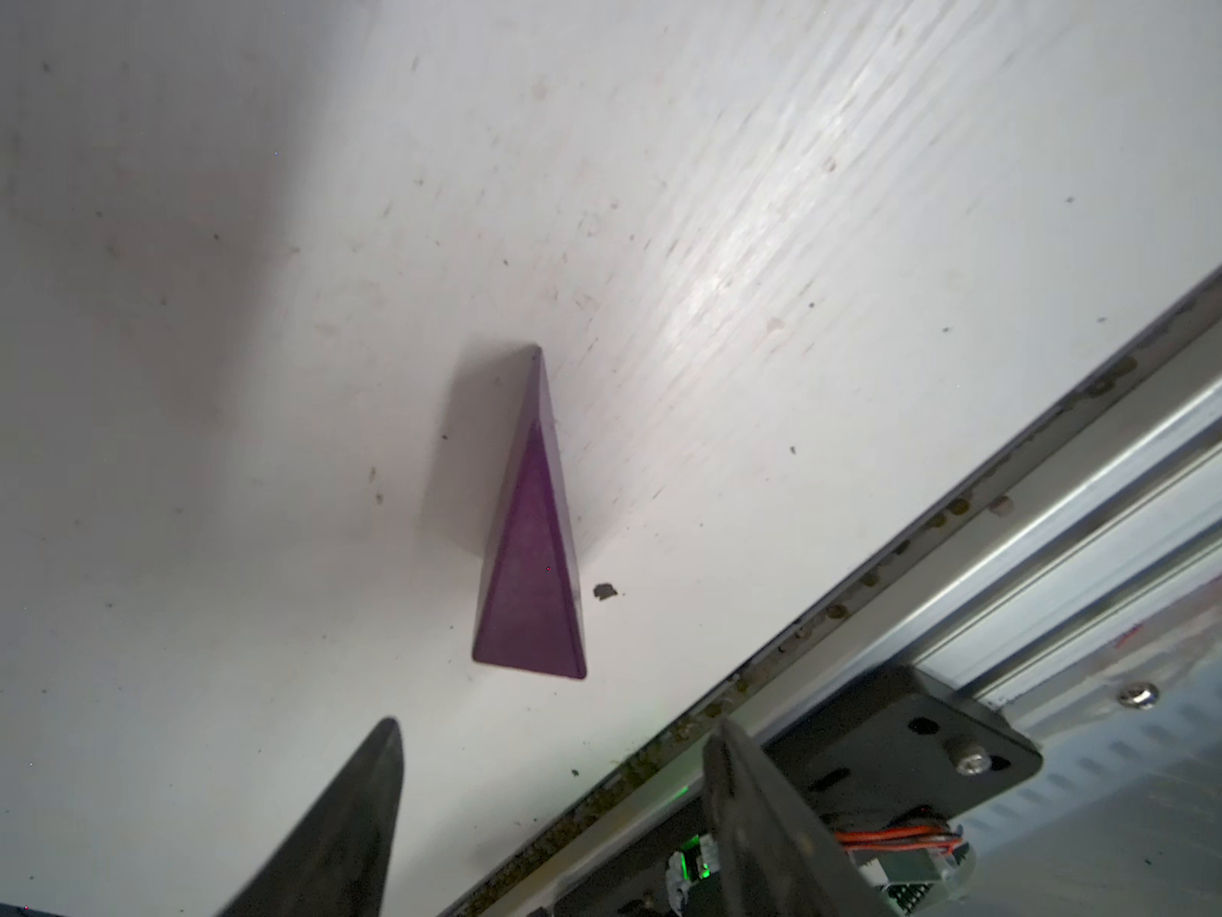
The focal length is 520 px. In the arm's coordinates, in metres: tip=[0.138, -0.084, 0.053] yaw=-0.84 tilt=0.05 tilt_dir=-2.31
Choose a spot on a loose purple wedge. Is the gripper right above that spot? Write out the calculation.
Loose purple wedge: pixel (530, 556)
Spot straight below the gripper: (554, 657)
Offset right in the picture ~ -0.004 m
Offset up in the picture ~ 0.026 m
Picture right, in the arm's axes = (cos(yaw), sin(yaw)) = (cos(-0.84), sin(-0.84)) = (0.667, -0.745)
Picture up, in the arm's axes = (-sin(yaw), cos(yaw)) = (0.745, 0.667)
Move = offset right * picture right + offset up * picture up = -0.004 * (0.667, -0.745) + 0.026 * (0.745, 0.667) = (0.017, 0.020) m
Goal = tip + move = (0.138, -0.084) + (0.017, 0.020) = (0.155, -0.064) m
Distance to move = sqrt(0.017**2 + 0.020**2) = 0.026 m
Lined up (within 0.02 m)? 0.026 >= 0.02, so no
